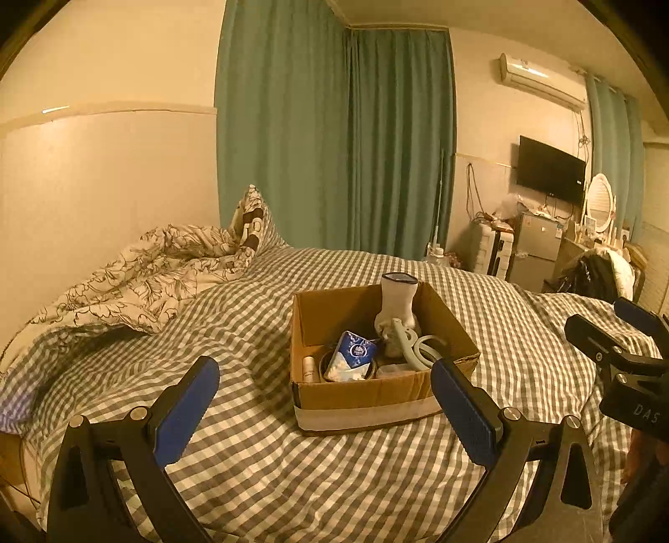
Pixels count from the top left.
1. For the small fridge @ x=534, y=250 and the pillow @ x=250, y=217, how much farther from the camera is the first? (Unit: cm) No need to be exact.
78
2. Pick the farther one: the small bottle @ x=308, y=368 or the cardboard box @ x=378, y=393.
small bottle
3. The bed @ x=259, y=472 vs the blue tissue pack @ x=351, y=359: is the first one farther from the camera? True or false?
false
